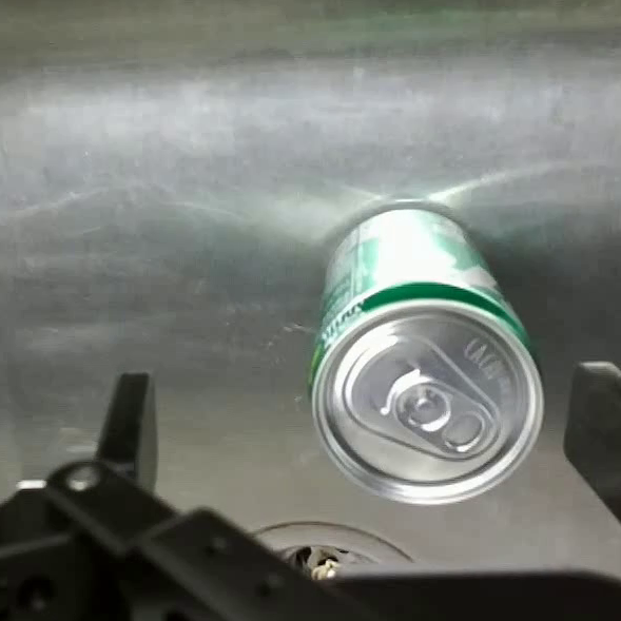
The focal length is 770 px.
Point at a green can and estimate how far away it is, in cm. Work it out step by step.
Position in the image: (427, 354)
Endpoints: (310, 392), (519, 323)
Size in the image = √((519 − 310)² + (392 − 323)²) = 220 px
Actual size ≈ 5.1 cm
Distance = focal length × actual size / size in the image = 770 × 5.1 / 220 = 17.8 cm
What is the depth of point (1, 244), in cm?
29.3
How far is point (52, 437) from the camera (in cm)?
31.7
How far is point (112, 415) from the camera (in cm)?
13.7
